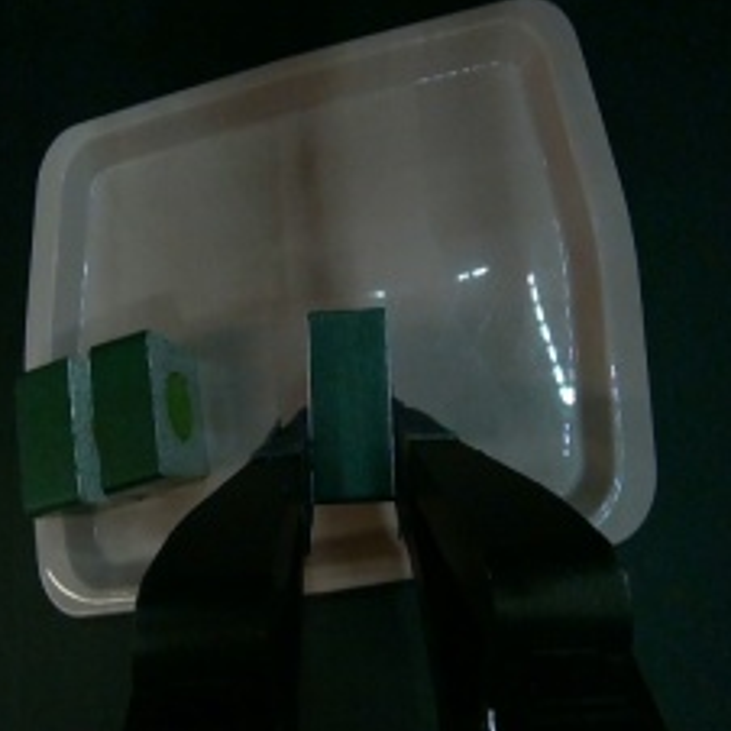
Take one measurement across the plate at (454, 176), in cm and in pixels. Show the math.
Physical size ≈ 22.9 cm
Edge pixels: (27, 348), (635, 260)
Apparent size = √((635 - 27)² + (348 - 260)²) = 614 px
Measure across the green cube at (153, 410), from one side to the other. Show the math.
Physical size ≈ 3.6 cm
Edge pixels: (96, 417), (199, 405)
Apparent size = √((199 - 96)² + (417 - 405)²) = 104 px
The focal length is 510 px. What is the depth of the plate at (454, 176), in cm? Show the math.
Depth = focal length × physical size / apparent size = 510 × 22.9 / 614 = 19.0 cm
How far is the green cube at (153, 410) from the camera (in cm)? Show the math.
Depth = focal length × physical size / apparent size = 510 × 3.6 / 104 = 17.7 cm
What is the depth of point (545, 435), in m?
0.173
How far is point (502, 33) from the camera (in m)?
0.192
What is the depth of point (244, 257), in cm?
20.3
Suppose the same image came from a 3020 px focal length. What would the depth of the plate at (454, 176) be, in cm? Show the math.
Depth = focal length × physical size / apparent size = 3020 × 22.9 / 614 = 112.6 cm
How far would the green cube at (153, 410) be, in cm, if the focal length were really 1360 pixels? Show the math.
Depth = focal length × physical size / apparent size = 1360 × 3.6 / 104 = 47.1 cm
